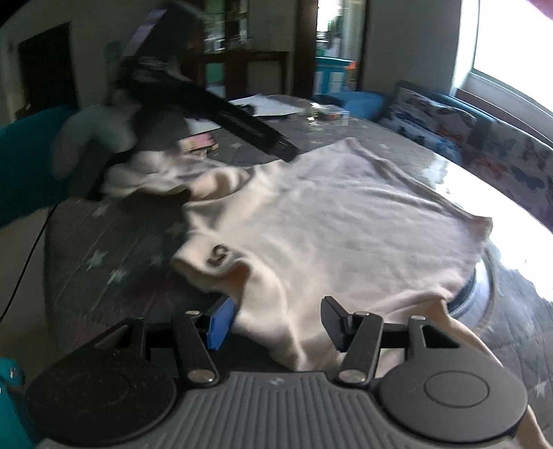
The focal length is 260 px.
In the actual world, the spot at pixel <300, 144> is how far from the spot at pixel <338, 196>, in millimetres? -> 161 mm
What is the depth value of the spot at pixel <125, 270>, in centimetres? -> 20.3 cm
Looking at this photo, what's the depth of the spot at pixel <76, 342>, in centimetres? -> 14.5 cm
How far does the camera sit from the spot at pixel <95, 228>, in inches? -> 9.5 in
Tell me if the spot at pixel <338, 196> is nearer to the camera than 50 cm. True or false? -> True
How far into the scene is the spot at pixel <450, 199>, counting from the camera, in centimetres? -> 32.4 cm
